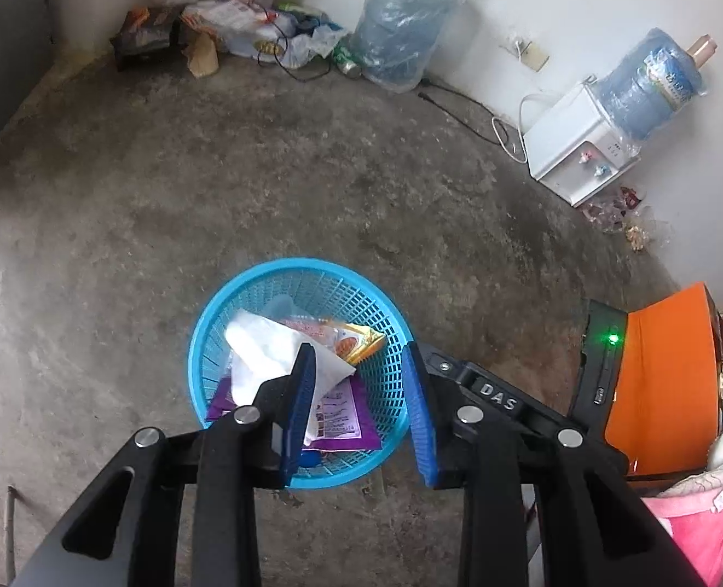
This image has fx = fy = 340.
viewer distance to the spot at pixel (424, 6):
64.1 centimetres
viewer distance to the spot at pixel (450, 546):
50.9 centimetres
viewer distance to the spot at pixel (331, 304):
40.8 centimetres
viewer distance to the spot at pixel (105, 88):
54.6 centimetres
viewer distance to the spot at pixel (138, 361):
44.1 centimetres
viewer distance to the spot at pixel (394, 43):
75.8 centimetres
